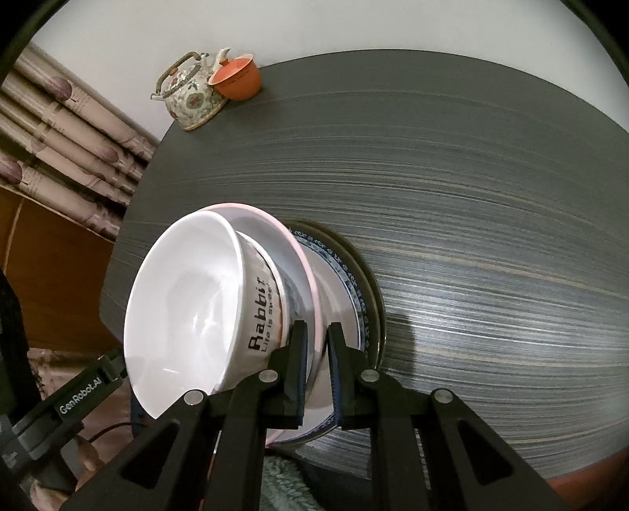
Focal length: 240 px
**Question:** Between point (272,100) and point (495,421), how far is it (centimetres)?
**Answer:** 46.7

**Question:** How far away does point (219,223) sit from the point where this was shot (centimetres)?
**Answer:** 10.6

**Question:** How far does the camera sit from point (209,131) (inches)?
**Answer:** 13.2

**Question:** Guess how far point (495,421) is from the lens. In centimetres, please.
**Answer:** 12.3

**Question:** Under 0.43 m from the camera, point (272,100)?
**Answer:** yep

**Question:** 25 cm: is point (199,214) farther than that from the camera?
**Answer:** nope

